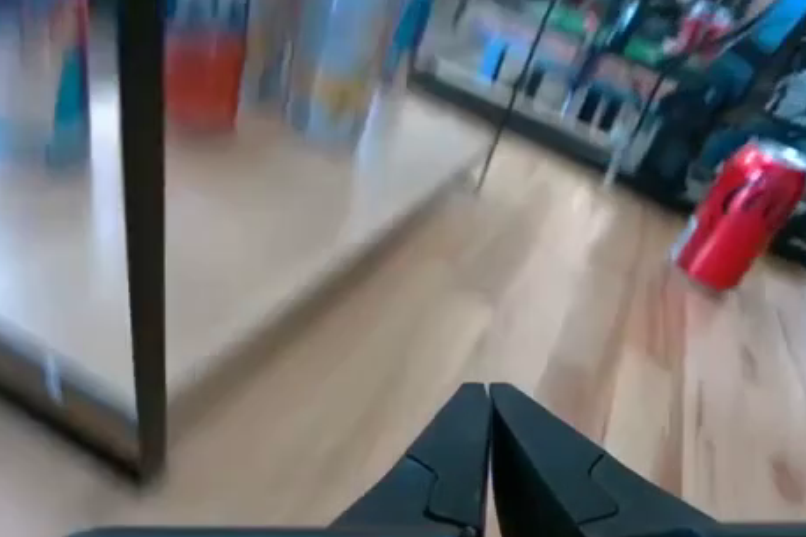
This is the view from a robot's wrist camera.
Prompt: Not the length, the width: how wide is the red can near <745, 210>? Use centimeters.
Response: 6.4 cm.

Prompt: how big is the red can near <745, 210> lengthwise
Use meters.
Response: 0.128 m.

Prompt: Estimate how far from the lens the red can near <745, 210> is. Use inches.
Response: 18.7 in.

